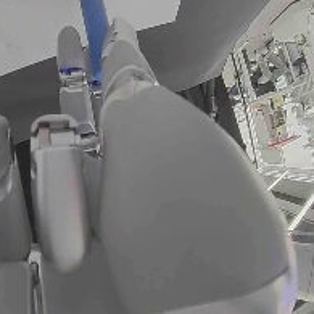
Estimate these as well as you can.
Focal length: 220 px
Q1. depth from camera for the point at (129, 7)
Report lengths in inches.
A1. 6.9 inches

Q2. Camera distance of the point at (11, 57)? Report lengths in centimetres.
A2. 18.1 centimetres

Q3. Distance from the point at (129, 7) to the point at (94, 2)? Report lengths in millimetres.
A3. 62 millimetres

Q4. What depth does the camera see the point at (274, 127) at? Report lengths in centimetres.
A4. 354.7 centimetres

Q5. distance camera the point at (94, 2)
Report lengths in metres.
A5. 0.122 metres

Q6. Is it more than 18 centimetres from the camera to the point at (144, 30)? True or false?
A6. true

